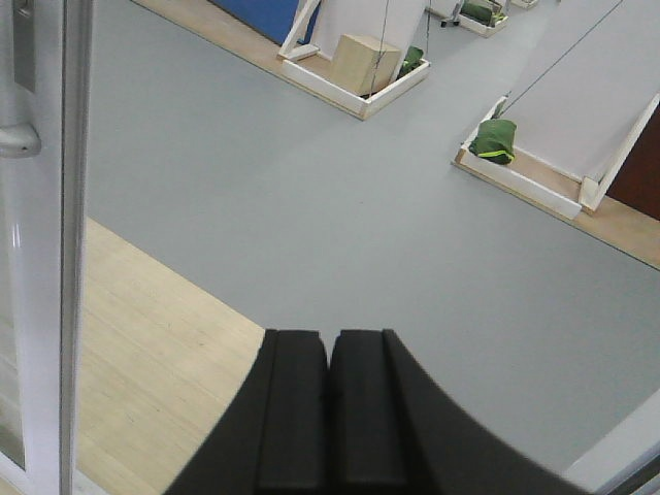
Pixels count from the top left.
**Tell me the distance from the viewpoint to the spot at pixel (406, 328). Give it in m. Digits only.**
1.52

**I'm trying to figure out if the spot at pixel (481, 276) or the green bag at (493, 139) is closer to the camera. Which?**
spot at pixel (481, 276)

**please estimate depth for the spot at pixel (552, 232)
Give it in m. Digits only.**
2.28

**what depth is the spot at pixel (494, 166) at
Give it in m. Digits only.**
2.47

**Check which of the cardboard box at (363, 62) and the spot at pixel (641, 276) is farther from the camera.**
cardboard box at (363, 62)

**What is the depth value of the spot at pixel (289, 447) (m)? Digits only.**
0.08

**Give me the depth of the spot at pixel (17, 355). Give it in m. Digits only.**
0.63

